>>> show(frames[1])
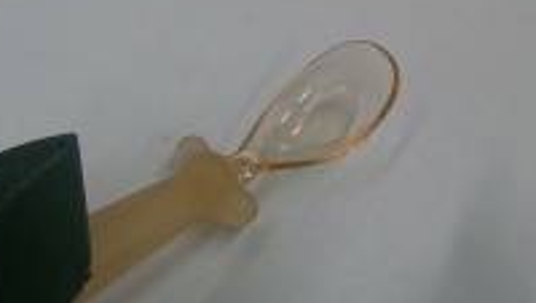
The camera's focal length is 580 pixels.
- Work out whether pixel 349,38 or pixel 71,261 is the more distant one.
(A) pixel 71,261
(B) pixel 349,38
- B
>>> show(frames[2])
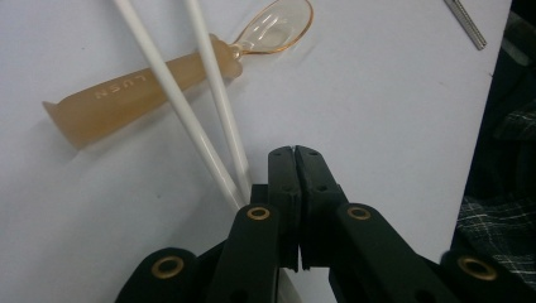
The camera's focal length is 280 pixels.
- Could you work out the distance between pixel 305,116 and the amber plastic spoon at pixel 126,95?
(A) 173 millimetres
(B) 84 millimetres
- B
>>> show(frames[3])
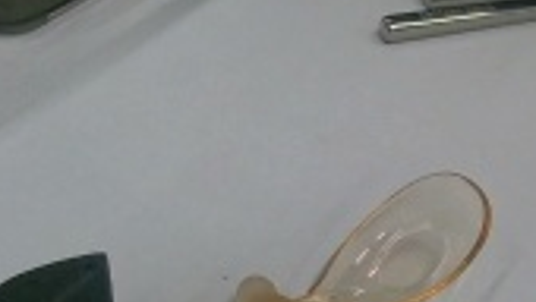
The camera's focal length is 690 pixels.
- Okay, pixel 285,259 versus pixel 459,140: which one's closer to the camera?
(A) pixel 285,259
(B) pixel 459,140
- A
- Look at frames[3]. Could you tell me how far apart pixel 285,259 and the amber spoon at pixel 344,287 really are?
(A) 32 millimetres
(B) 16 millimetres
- B
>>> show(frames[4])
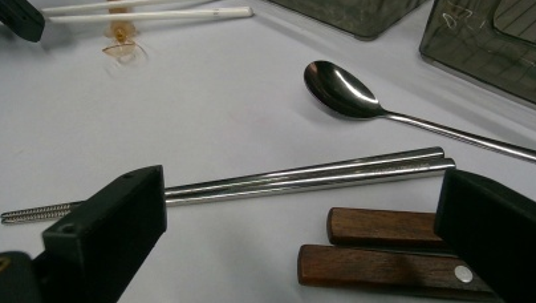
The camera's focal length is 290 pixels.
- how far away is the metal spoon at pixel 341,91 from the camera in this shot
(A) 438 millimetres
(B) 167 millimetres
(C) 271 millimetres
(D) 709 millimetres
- B
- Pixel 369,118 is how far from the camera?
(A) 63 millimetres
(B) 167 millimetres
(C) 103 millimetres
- B
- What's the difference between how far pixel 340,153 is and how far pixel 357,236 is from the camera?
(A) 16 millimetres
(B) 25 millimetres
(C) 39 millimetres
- C
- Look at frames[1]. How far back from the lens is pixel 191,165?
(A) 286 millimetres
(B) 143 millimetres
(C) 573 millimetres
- B
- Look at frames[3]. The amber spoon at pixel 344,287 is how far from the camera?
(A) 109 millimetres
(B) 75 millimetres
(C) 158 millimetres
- C
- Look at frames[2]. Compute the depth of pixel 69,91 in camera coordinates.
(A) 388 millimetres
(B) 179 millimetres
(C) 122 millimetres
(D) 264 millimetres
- C
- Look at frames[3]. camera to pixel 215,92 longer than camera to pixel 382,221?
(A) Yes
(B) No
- A
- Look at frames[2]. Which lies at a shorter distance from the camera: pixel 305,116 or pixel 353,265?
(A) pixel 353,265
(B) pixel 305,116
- A
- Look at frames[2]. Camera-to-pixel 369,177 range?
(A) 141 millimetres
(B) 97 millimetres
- A
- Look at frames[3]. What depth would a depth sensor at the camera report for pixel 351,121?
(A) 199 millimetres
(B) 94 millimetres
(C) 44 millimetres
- A
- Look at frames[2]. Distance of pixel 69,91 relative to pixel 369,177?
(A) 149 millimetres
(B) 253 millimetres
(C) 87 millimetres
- A
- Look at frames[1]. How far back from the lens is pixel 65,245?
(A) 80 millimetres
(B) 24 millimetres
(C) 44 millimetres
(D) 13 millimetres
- A
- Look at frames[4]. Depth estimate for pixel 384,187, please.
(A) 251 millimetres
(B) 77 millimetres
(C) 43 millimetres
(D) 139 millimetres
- D
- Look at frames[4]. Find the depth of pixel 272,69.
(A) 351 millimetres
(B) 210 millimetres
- B
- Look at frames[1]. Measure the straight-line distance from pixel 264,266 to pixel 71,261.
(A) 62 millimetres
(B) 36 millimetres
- A
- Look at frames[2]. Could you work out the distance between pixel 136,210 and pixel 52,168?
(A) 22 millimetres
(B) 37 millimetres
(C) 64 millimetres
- B
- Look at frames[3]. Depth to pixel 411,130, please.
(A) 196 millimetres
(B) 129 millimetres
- A
